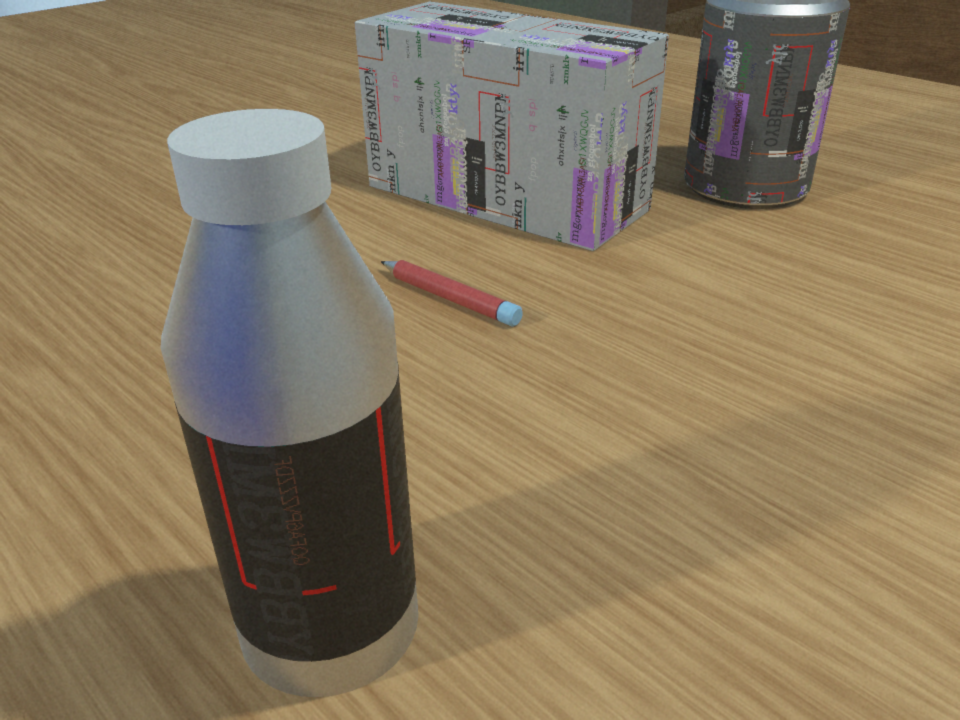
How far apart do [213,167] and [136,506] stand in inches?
6.73

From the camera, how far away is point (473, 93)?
440mm

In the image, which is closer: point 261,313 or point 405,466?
point 261,313

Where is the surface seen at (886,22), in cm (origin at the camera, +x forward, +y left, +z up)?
(303.1, -146.6, 121.7)

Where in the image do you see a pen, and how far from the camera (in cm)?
(456, 292), 39.1 cm

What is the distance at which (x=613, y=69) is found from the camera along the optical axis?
0.395m

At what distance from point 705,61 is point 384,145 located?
18.7 centimetres

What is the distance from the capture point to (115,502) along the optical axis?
287 millimetres

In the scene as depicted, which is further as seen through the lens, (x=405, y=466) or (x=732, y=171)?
(x=732, y=171)

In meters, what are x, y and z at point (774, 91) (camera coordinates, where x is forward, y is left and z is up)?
(0.443, -0.155, 0.142)

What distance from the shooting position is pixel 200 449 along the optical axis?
0.184 meters

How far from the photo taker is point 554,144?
1.392 ft

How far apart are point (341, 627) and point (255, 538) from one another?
3.6 cm

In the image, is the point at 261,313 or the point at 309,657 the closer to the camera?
the point at 261,313

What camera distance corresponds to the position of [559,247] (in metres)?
0.446

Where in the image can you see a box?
[513,117]

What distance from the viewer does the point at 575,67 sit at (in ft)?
1.304

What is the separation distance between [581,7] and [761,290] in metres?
2.097

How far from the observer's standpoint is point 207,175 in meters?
0.155
